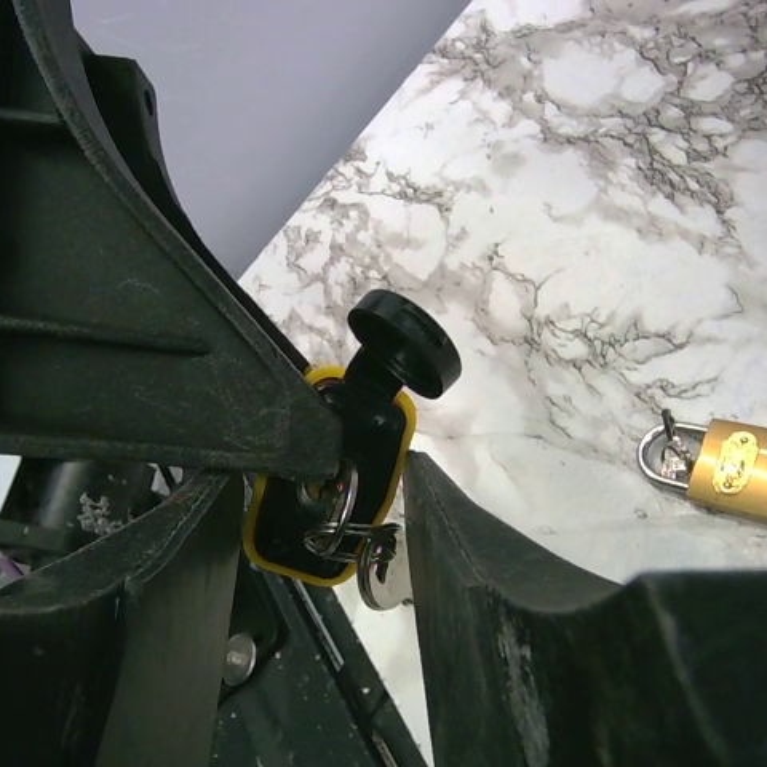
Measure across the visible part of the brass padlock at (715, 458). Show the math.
True size ≈ 3.7 cm
Edge pixels: (704, 506), (724, 420)
Size in pixels = √((724 − 704)² + (506 − 420)²) = 88 px
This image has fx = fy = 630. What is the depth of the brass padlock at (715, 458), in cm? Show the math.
Distance = focal length × true size / size in pixels = 630 × 3.7 / 88 = 26.5 cm
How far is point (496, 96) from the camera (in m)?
0.477
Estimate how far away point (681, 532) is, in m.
0.260
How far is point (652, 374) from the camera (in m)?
0.299
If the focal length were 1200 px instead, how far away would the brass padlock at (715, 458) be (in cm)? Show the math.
Distance = focal length × true size / size in pixels = 1200 × 3.7 / 88 = 50.5 cm
